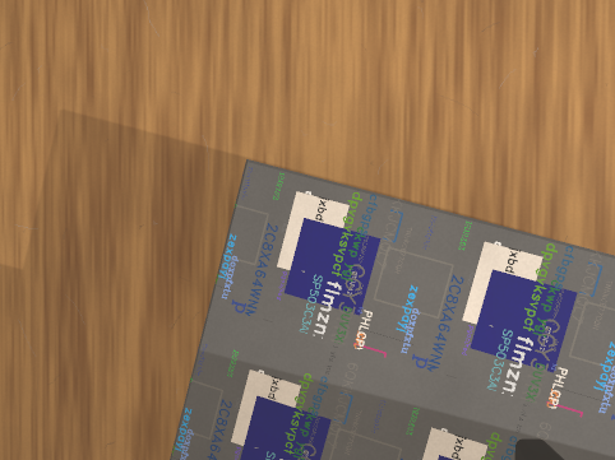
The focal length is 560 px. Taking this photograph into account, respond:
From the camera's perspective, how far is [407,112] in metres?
0.197

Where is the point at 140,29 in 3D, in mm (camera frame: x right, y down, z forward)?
(-63, -76, 211)

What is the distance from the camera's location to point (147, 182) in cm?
21.4

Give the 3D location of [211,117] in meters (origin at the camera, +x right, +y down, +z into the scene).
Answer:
(-0.036, -0.042, 0.208)

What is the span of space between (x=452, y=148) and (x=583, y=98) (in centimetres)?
4.6

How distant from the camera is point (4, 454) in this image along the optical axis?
0.750 feet

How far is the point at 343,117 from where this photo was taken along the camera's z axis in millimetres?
200

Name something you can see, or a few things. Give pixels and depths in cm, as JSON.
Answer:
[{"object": "box", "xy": [431, 367], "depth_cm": 16.0}]

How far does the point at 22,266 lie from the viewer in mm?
224

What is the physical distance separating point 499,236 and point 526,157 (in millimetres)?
50

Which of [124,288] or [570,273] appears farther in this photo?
[124,288]

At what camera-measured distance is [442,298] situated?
15.8 cm

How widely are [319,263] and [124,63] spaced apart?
0.116m

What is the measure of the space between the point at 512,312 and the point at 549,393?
24 millimetres

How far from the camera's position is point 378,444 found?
163 mm

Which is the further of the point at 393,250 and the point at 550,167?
the point at 550,167

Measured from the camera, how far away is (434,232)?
6.21 inches
